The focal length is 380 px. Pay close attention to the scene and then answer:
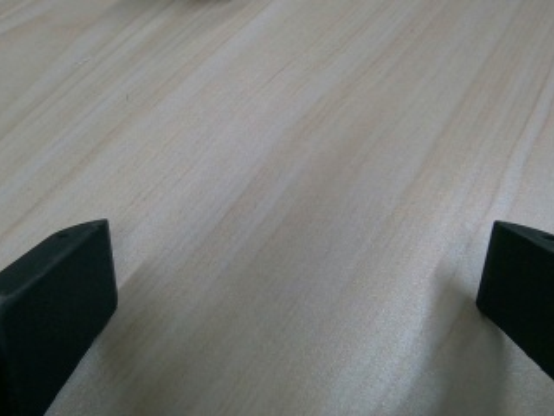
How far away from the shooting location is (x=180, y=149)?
0.12m

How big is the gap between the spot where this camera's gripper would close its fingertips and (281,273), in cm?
1.5

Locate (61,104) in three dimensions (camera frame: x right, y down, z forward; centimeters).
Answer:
(-7.5, -3.6, 12.8)

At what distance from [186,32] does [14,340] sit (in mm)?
128

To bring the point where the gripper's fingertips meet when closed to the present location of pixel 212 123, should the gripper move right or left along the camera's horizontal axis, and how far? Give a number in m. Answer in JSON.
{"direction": "left", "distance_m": 0.027}

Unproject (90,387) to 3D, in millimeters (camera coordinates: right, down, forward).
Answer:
(-46, 44, 90)

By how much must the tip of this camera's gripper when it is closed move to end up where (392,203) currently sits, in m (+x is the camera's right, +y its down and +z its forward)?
(0.029, -0.009, 0.002)

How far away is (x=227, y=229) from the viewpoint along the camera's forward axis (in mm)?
109

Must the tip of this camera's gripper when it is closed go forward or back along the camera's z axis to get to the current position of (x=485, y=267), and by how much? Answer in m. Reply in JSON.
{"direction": "back", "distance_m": 0.026}

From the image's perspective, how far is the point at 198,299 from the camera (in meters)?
0.10

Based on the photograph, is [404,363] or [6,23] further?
[6,23]

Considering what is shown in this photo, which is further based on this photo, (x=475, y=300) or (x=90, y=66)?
(x=90, y=66)

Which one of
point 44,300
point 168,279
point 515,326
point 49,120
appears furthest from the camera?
point 49,120

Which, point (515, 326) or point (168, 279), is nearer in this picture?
point (515, 326)

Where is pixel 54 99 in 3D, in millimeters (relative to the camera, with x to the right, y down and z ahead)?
(-78, -38, 129)

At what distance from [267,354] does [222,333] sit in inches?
0.50

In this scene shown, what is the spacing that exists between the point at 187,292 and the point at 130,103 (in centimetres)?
7.1

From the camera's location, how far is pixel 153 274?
103 mm

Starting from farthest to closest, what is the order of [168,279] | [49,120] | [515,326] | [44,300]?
[49,120] > [168,279] > [515,326] > [44,300]

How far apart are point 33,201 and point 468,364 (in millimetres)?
130

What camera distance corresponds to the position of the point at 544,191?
119 mm

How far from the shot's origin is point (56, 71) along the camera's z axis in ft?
0.44

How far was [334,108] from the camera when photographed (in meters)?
0.13

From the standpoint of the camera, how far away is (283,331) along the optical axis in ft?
0.32

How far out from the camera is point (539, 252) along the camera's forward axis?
0.07 metres

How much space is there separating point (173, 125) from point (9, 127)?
55 millimetres

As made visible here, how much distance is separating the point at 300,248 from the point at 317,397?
38 mm
